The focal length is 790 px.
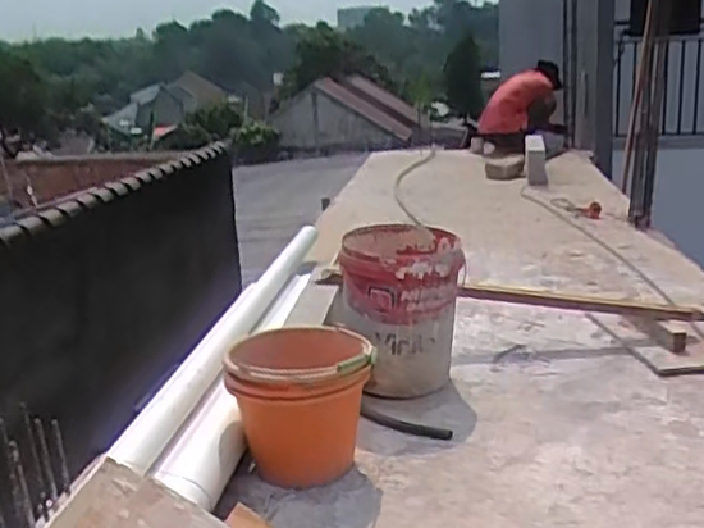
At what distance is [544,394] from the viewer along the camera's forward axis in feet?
6.636

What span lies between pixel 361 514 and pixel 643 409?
0.780 metres

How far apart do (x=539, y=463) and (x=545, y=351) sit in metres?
0.669

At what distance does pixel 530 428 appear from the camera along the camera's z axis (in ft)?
6.014

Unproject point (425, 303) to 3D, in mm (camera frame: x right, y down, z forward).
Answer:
(182, 97, 1963)

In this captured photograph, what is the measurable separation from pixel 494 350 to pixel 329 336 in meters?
0.809

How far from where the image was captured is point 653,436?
5.819 ft

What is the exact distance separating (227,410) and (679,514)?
0.966 m

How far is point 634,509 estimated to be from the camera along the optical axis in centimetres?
149.6

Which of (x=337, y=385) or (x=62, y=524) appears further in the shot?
(x=337, y=385)

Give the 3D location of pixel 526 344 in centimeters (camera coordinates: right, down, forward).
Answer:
(53.2, 24.4, 240.8)

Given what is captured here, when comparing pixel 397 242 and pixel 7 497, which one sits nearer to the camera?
pixel 7 497

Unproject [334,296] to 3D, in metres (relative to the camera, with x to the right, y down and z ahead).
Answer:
(-0.048, 0.090, 2.193)

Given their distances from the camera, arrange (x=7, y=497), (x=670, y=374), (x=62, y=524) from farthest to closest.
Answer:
(x=670, y=374) > (x=7, y=497) > (x=62, y=524)

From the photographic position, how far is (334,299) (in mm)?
2191

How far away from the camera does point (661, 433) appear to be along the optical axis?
1777 mm

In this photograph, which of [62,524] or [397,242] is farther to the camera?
[397,242]

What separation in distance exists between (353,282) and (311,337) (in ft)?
0.906

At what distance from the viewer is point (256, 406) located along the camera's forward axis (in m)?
1.591

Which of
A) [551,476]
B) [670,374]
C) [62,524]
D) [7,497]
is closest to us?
[62,524]

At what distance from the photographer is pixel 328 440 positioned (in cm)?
167.8

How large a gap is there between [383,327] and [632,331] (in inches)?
32.18

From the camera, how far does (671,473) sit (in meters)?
1.620
